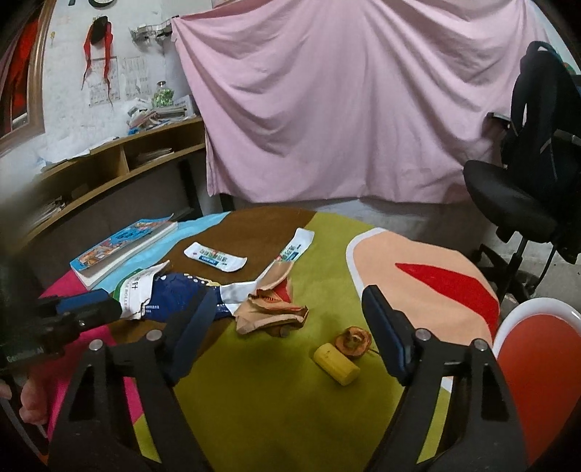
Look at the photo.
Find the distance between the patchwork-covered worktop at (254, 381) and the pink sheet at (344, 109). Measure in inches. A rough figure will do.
36 inches
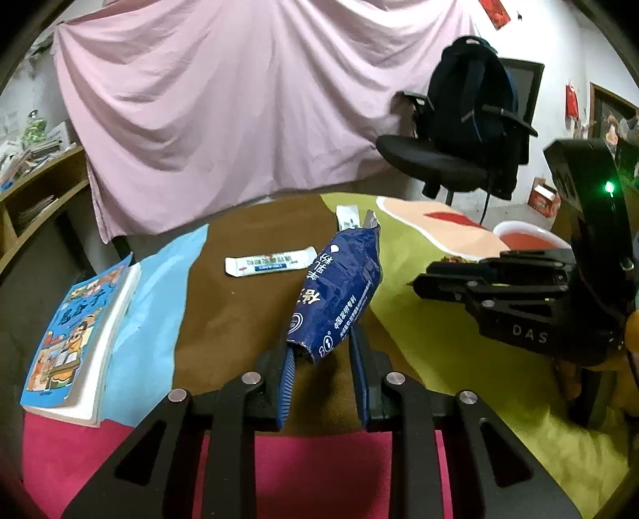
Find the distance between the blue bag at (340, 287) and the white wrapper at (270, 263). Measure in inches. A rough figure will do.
4 inches
